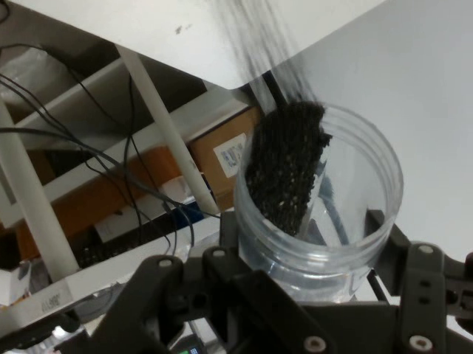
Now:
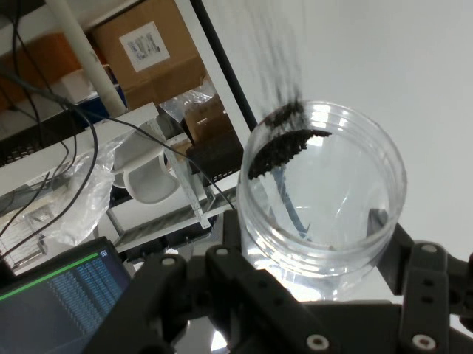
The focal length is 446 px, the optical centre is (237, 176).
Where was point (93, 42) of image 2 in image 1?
[192, 152]
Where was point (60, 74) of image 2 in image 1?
[163, 181]
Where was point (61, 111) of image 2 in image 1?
[160, 214]
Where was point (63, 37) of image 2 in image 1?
[167, 149]
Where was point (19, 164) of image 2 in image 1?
[128, 255]
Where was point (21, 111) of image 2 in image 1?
[126, 215]
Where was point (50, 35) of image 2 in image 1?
[156, 147]
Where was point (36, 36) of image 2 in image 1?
[144, 149]
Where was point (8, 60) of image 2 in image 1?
[119, 170]
